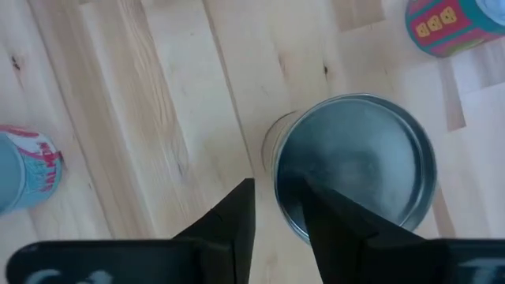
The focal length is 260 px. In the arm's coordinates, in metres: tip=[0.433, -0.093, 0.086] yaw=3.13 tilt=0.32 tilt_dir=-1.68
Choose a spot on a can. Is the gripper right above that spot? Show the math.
Can: at (30, 156)
Going straight down, the gripper lands at: (278, 189)
Offset right in the picture ≈ -0.159 m
Offset up in the picture ≈ 0.009 m
Picture right, in the arm's axes = (cos(yaw), sin(yaw)) = (cos(3.13), sin(3.13)) = (-1.000, 0.012)
Picture up, in the arm's axes = (-sin(yaw), cos(yaw)) = (-0.012, -1.000)
Move = offset right · picture right + offset up · picture up = -0.159 · (-1.000, 0.012) + 0.009 · (-0.012, -1.000) = (0.159, -0.011) m
Target = tip + move = (0.433, -0.093) + (0.159, -0.011) = (0.592, -0.104) m
Distance to move = √(0.159² + (-0.011)²) = 0.159 m
Lined up (within 0.02 m)? 0.159 ≥ 0.02, so no
